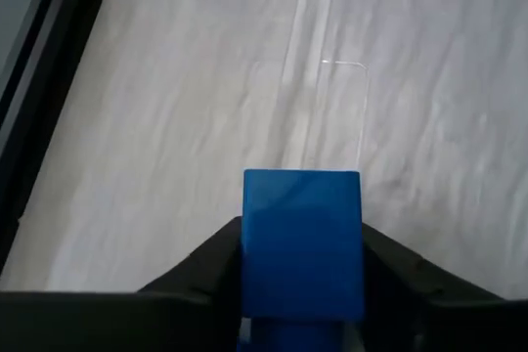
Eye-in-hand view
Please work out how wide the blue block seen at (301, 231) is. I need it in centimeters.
3.1 centimeters
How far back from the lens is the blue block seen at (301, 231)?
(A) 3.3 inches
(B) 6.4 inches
(A)
